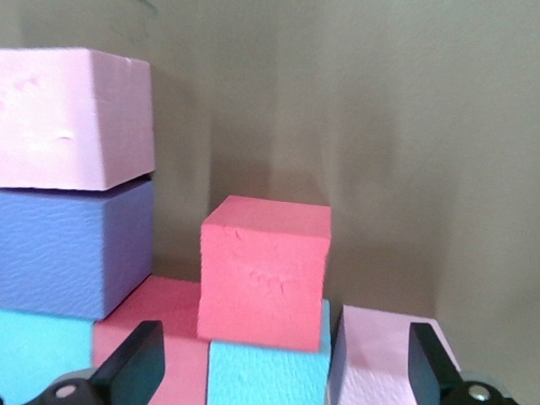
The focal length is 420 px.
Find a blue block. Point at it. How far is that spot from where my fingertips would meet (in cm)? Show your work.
Where the fingertips would meet: pixel (286, 346), depth ≈ 16.4 cm
Blue block: pixel (264, 396), depth ≈ 20.7 cm
Forward = object depth - fingertip depth = 20.7 - 16.4 = 4.3 cm
Right of the fingertips ≈ -1.4 cm
Down from the fingertips ≈ 4.1 cm
Straight-line distance = sqrt(forward^2 + right^2 + down^2) = sqrt(4.3^2 + (-1.4)^2 + 4.1^2) = 6.1 cm
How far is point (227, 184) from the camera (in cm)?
24.8
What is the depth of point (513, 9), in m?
0.221
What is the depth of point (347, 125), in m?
0.238
